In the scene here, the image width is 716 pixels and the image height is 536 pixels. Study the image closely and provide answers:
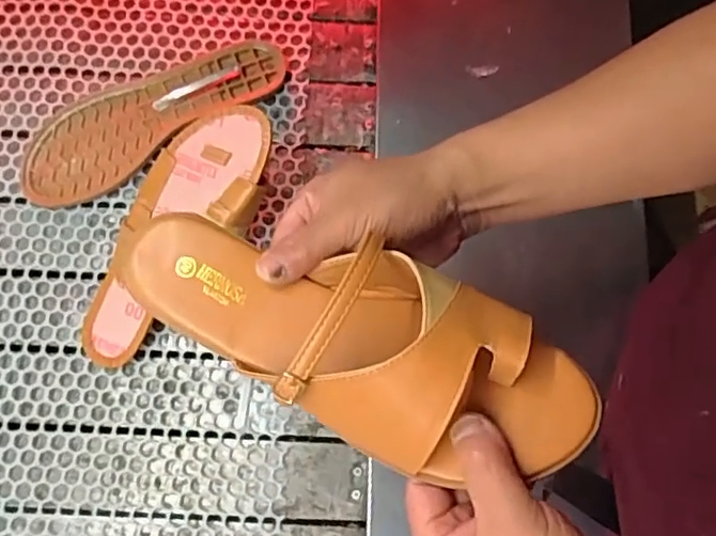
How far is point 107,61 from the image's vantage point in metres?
0.61

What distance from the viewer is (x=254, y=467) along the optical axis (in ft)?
1.75

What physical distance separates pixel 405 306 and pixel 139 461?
31.8cm

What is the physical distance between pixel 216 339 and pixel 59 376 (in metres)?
0.28

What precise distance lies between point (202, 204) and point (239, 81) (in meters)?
0.15

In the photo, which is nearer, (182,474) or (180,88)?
(182,474)

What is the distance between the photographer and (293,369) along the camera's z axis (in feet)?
0.94

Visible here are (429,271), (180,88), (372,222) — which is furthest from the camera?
(180,88)

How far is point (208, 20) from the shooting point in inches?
24.46

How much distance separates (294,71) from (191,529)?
42.1cm

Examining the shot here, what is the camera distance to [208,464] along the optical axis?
534mm

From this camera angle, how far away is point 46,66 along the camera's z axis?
601 millimetres

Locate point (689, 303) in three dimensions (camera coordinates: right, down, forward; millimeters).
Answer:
(162, 17, 310)

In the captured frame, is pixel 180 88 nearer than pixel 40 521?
No

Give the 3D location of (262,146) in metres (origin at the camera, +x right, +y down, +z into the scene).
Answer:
(-0.075, -0.095, 0.501)

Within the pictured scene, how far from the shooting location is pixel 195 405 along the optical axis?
543 millimetres

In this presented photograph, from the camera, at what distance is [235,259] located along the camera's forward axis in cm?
34.2

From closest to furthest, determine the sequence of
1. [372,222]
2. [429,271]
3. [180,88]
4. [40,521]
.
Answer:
[429,271], [372,222], [40,521], [180,88]

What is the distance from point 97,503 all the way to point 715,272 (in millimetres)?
483

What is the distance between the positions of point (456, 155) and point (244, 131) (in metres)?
0.21

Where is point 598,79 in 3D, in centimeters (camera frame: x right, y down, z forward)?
(13.2, -10.3, 34.8)

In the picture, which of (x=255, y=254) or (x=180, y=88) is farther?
(x=180, y=88)

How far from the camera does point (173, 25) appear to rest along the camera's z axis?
2.018 feet
